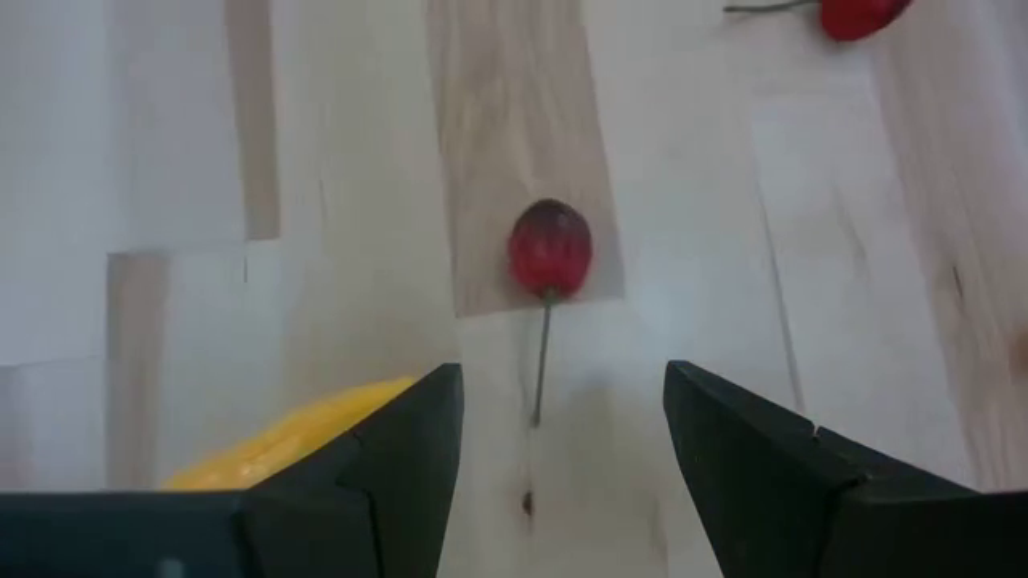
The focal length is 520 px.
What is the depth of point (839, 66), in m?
0.157
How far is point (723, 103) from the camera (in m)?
0.152
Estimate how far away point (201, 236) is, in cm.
13.4
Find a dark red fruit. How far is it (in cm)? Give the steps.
Position in the image: (551, 238)
Edges: (530, 291), (571, 210)
Span in the image = sqrt((571 - 530)**2 + (291 - 210)**2) = 91 px
Real span ~ 2.3 cm
Distance from the camera = focal length * real span / span in the image = 520 * 2.3 / 91 = 13.1 cm
